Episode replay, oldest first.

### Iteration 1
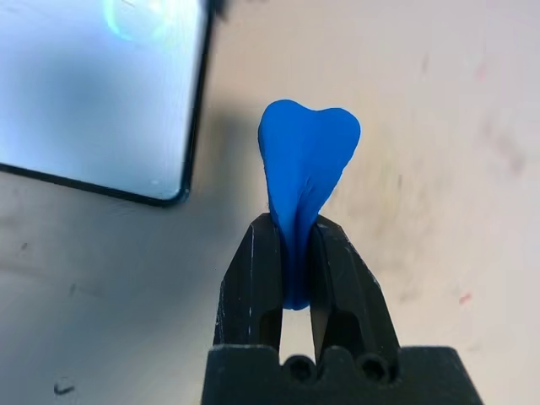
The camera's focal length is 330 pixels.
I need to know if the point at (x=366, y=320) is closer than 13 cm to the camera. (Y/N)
Y
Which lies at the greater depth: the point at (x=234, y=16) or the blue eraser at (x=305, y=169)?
The farther one is the point at (x=234, y=16).
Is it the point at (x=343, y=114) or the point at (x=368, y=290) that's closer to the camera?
the point at (x=368, y=290)

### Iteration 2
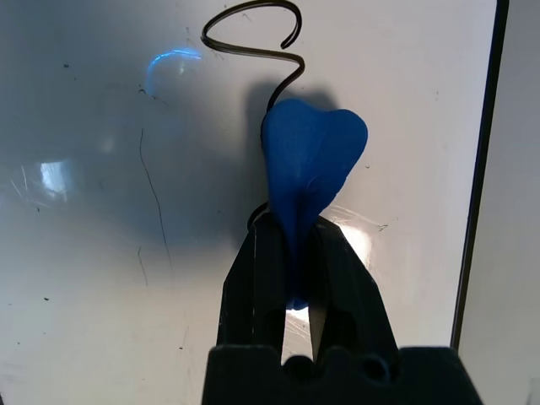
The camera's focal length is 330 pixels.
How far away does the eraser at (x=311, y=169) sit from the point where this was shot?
The camera is 11 cm from the eraser at (x=311, y=169).
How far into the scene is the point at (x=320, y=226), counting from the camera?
Its depth is about 10 cm.
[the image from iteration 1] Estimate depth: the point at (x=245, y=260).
Approximately 9 cm.
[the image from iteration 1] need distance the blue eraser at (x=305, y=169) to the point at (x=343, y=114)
Around 2 cm, point to point.
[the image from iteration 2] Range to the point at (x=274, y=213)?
11 cm, roughly.
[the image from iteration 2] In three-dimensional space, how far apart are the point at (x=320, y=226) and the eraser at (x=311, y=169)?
2 cm or so.
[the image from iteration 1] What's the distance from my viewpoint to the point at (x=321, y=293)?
The camera is 9 cm from the point at (x=321, y=293).
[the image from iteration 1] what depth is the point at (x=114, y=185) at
About 15 cm from the camera.
